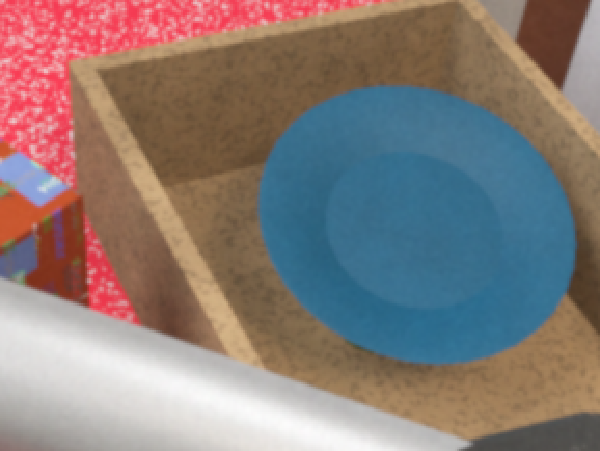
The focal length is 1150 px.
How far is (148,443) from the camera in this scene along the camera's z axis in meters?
0.32

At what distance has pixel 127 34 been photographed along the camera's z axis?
0.97 metres

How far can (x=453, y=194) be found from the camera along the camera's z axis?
75.6cm

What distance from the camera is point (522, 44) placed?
2.65 metres

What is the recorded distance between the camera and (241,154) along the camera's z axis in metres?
0.86

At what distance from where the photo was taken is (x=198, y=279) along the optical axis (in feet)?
2.06

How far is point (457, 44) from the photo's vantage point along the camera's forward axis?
2.824 ft

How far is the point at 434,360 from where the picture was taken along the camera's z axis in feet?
2.21
